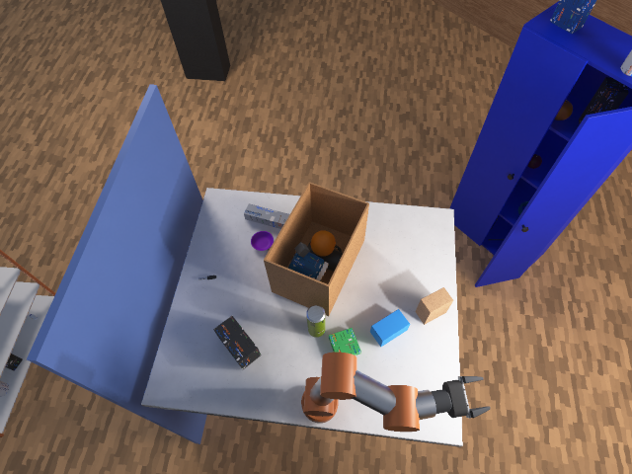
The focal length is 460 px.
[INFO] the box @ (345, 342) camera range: 134 centimeters
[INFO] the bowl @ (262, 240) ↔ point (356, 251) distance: 33 centimeters
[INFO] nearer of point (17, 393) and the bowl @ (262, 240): the bowl @ (262, 240)
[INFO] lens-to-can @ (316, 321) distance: 127 centimeters
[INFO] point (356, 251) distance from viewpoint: 148 centimeters
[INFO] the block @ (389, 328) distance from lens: 133 centimeters
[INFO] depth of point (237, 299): 145 centimeters
